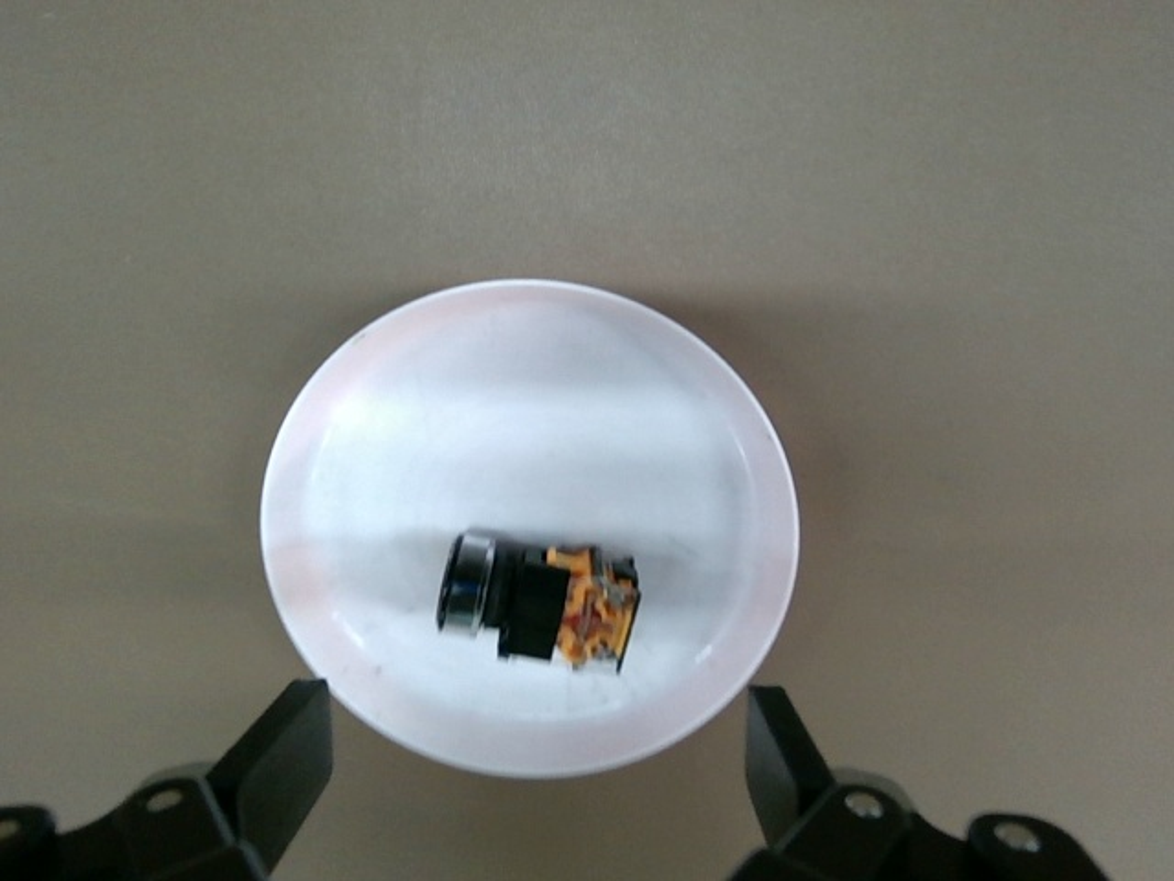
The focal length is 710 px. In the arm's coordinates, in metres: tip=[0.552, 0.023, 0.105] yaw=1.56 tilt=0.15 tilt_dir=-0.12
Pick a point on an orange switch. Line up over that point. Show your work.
Orange switch: at (542, 604)
Spot straight below the gripper: (562, 547)
Gap right in the picture ~ -0.007 m
Gap up in the picture ~ -0.014 m
Picture right, in the arm's axes = (cos(yaw), sin(yaw)) = (cos(1.56), sin(1.56)) = (0.011, 1.000)
Picture up, in the arm's axes = (-sin(yaw), cos(yaw)) = (-1.000, 0.011)
Move = gap right * picture right + gap up * picture up = -0.007 * (0.011, 1.000) + (-0.014) * (-1.000, 0.011) = (0.014, -0.007) m
New position = tip + move = (0.552, 0.023) + (0.014, -0.007) = (0.566, 0.016) m
Distance to move = sqrt(0.014**2 + (-0.007)**2) = 0.016 m
Already lined up (within 0.02 m)? 0.016 < 0.02, so yes
